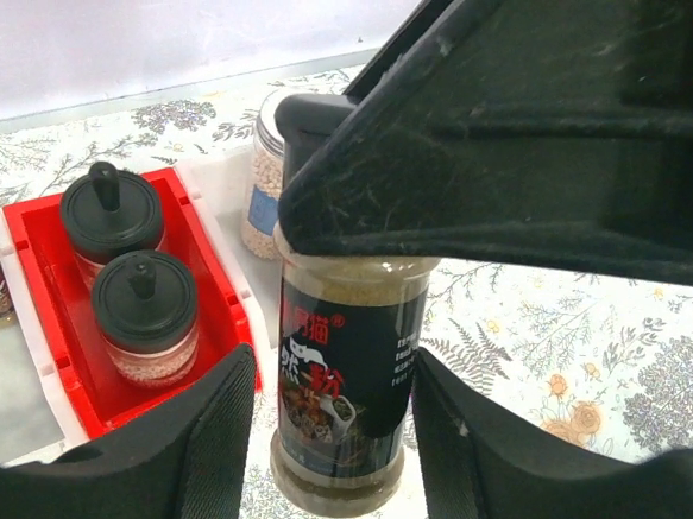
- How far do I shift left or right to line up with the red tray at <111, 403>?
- Left 16.8 cm
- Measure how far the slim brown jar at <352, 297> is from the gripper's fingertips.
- Roughly 4.4 cm
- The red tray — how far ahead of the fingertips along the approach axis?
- Roughly 9.4 cm
